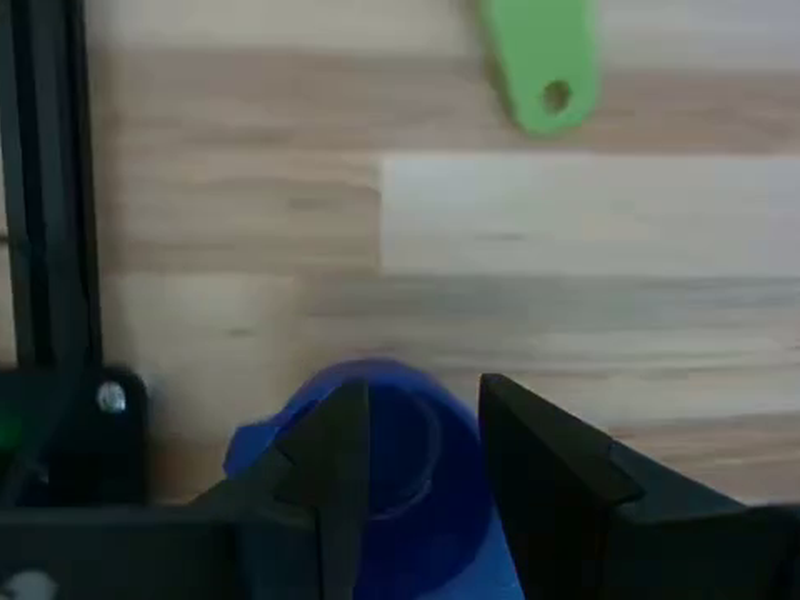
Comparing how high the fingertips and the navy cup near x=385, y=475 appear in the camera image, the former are higher.
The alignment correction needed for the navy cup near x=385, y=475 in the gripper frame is 6 mm left and 60 mm down.
